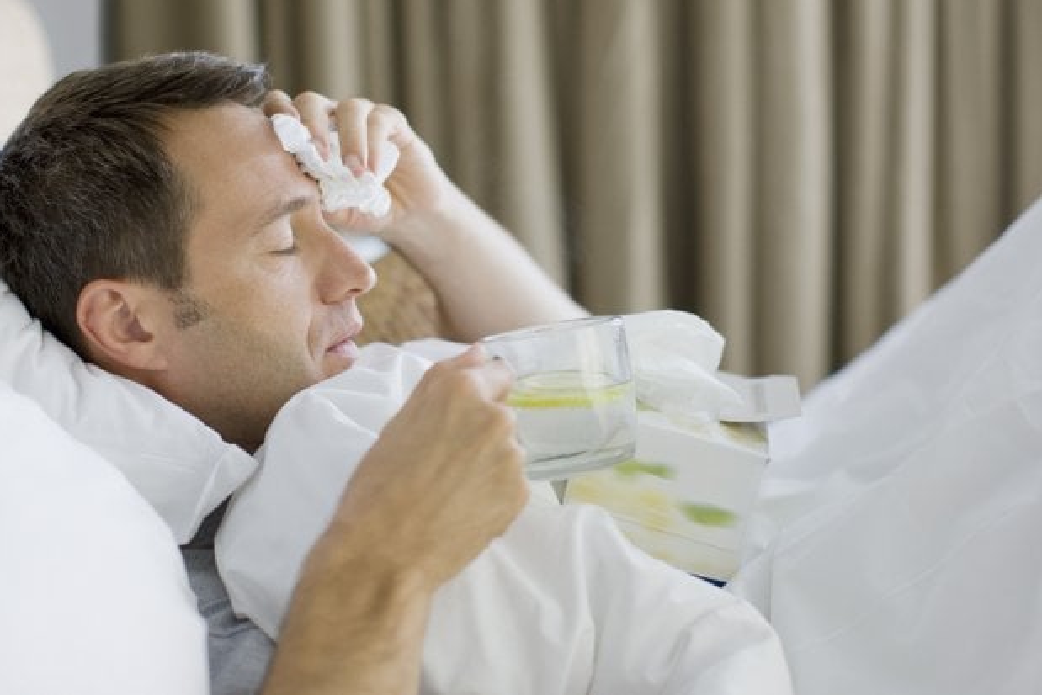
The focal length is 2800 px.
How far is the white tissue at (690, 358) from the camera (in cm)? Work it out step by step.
Edges: (638, 399), (741, 400)
Physical size ~ 5.9 cm
Apparent size = sqrt((741 - 638)**2 + (400 - 399)**2) = 103 px
Distance from the camera = focal length * physical size / apparent size = 2800 * 5.9 / 103 = 160.4 cm
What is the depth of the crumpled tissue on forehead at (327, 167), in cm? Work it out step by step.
Edges: (270, 122), (399, 158)
Physical size ~ 7.7 cm
Apparent size = sqrt((399 - 270)**2 + (158 - 122)**2) = 134 px
Distance from the camera = focal length * physical size / apparent size = 2800 * 7.7 / 134 = 160.9 cm
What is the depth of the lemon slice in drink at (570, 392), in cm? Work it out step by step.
Edges: (508, 392), (631, 387)
Physical size ~ 6.0 cm
Apparent size = sqrt((631 - 508)**2 + (392 - 387)**2) = 123 px
Distance from the camera = focal length * physical size / apparent size = 2800 * 6.0 / 123 = 136.6 cm
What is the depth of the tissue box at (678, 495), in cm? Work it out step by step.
Edges: (567, 481), (746, 530)
Physical size ~ 10.2 cm
Apparent size = sqrt((746 - 567)**2 + (530 - 481)**2) = 186 px
Distance from the camera = focal length * physical size / apparent size = 2800 * 10.2 / 186 = 153.5 cm
